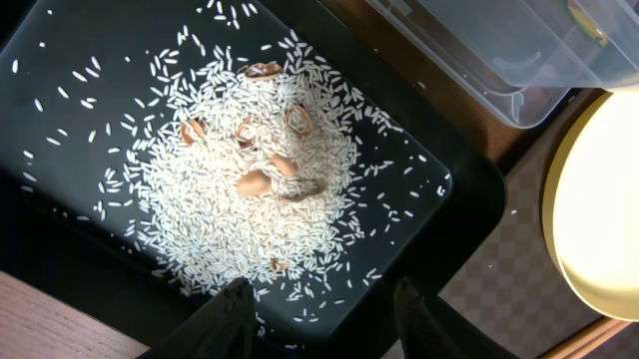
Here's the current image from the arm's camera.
Q: Looking at the image, how far left or right of the fingertips is the black tray seen at <63, 254>?
A: 13.6 centimetres left.
Q: How far does the TCP still need to travel forward to reach the level of the black tray seen at <63, 254>?
A: 6.4 centimetres.
